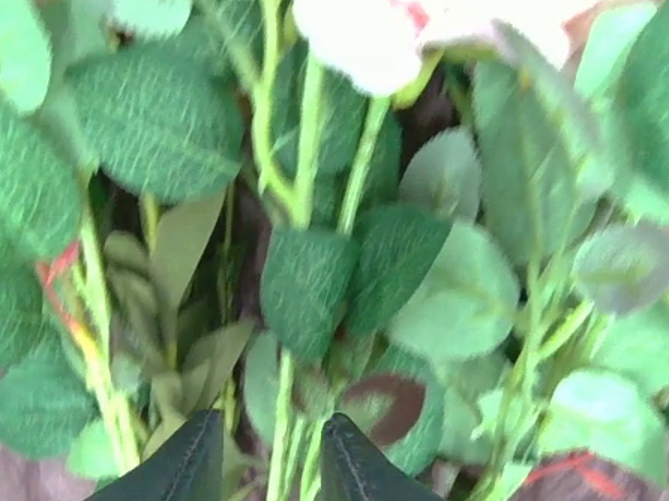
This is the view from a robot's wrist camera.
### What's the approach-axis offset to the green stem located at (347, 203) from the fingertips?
1.4 inches ahead.

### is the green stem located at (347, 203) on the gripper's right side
yes

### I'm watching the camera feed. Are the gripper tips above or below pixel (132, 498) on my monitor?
The gripper tips appear above pixel (132, 498) in the photo.

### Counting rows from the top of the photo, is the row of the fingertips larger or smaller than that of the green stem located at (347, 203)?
The row number is larger for the fingertips.

